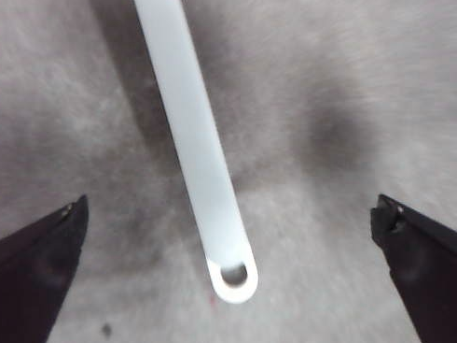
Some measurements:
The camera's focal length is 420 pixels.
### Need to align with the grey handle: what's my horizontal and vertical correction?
Left 0.02m; up 0.02m

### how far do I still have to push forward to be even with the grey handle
Roughly 0.06m

